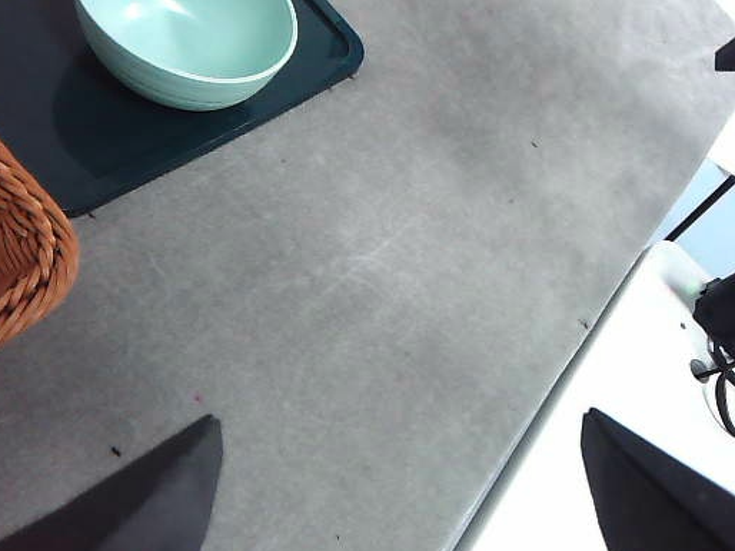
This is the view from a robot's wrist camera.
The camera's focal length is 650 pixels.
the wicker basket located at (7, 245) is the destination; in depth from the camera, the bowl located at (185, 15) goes closer
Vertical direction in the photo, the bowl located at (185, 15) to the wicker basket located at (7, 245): down.
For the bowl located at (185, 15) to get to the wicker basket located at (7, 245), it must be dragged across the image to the left.
